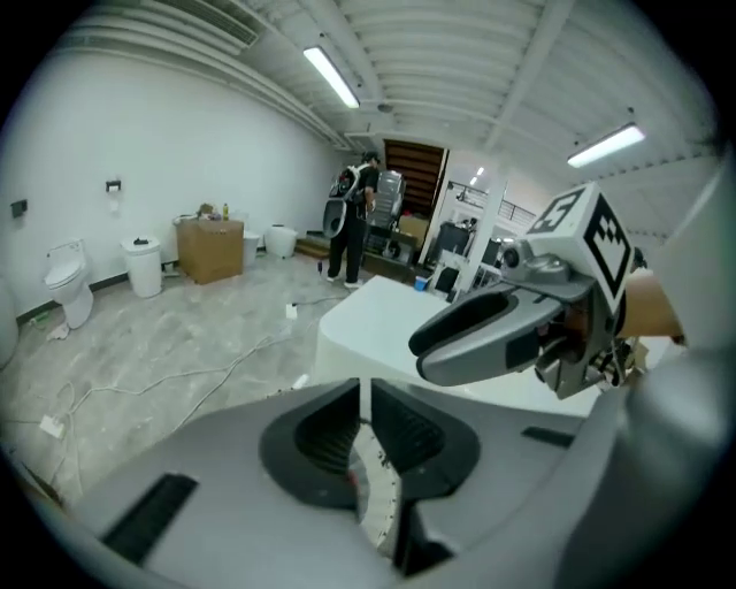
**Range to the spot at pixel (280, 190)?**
Roughly 2.65 m.

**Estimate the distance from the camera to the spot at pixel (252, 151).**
Roughly 1.83 m.

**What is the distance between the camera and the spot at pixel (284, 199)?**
Roughly 2.85 m.

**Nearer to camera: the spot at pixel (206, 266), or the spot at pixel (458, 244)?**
The spot at pixel (206, 266).

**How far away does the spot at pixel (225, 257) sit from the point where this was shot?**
Roughly 1.58 m.

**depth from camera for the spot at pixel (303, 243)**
Roughly 3.52 m.

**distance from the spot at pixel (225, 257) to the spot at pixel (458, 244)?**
Roughly 3.58 m.

